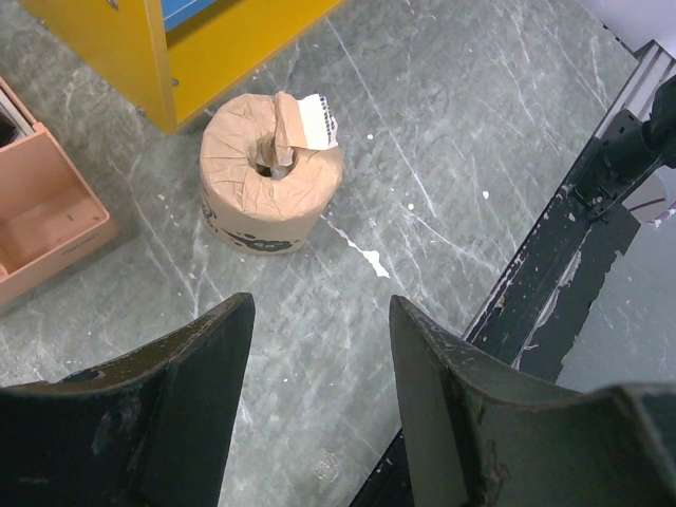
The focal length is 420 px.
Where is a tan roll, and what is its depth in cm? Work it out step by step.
Location: (264, 216)
Endpoints: (204, 135), (322, 209)
Size in pixels = √((322 - 204)² + (209 - 135)²) = 139 px
True size ≈ 10.3 cm
Depth = focal length × true size / size in pixels = 420 × 10.3 / 139 = 31.1 cm
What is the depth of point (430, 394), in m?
0.099
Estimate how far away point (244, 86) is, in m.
0.454
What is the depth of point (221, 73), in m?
0.441
